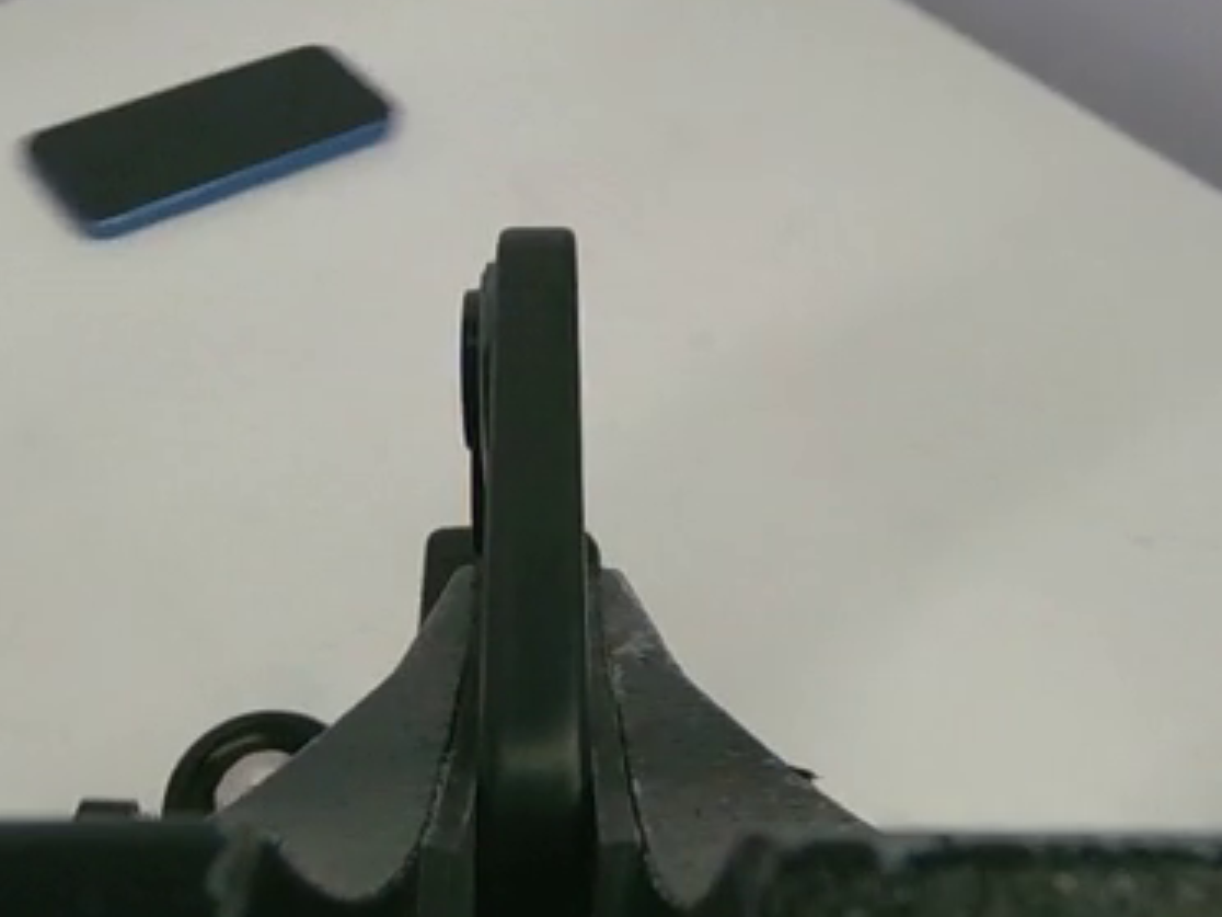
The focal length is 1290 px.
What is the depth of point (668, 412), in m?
0.469
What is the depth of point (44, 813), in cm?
34.4
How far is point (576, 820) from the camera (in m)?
0.090
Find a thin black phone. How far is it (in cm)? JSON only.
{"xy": [540, 428], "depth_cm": 11.2}
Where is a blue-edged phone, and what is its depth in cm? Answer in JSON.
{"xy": [211, 139], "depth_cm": 53.8}
